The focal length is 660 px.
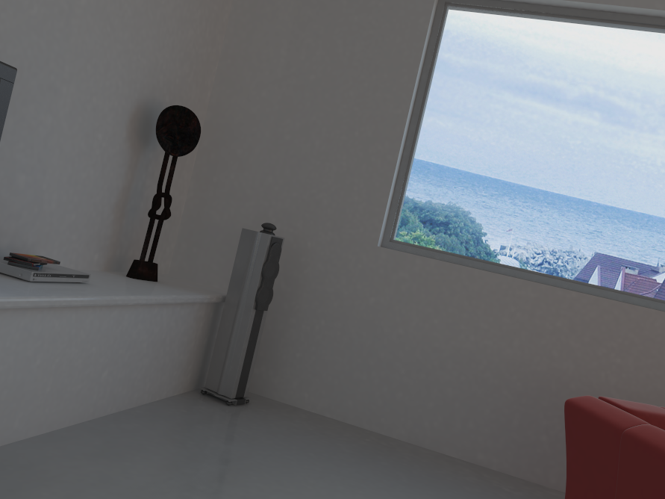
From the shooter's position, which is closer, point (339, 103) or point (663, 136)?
point (663, 136)

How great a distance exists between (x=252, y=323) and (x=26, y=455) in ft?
5.63

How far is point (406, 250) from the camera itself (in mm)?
4515

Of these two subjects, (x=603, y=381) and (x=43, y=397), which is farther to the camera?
(x=603, y=381)

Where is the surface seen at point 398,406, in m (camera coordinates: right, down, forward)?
(0.44, 1.03, 4.37)

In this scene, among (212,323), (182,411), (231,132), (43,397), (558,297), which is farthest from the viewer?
(231,132)

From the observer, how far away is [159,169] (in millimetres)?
4484

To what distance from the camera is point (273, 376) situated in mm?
4621

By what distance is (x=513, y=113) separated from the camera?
4.40 meters

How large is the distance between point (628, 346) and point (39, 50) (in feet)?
12.0

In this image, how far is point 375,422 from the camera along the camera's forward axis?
14.5 ft

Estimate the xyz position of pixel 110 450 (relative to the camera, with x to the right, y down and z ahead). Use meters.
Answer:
(-1.00, 0.91, 3.00)

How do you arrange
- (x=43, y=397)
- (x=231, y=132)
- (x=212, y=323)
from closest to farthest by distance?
(x=43, y=397), (x=212, y=323), (x=231, y=132)

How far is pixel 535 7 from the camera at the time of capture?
4.37m

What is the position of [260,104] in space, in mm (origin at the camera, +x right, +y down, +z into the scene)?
(-520, -1049, 4781)

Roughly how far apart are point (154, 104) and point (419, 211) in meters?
1.89

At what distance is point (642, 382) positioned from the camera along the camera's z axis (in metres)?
3.97

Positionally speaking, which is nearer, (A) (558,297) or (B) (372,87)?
(A) (558,297)

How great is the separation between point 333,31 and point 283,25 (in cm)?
39

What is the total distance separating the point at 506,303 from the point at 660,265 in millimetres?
955

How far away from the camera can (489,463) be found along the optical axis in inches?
165

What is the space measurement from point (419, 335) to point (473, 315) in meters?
0.37

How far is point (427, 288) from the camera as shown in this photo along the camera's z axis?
4358mm
